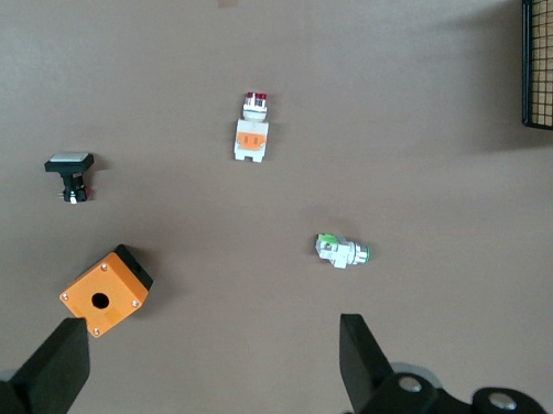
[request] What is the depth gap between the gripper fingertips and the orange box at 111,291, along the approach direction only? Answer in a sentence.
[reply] Projected onto the approach axis, the distance from the fingertips to the orange box at 111,291 comes to 33.9 cm.
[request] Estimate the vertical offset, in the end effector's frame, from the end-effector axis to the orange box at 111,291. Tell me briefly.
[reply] Move the gripper 12.1 cm down.
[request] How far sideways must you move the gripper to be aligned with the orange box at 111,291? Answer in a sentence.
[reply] The side-to-side move that centers the gripper on the orange box at 111,291 is 14.9 cm to the left.
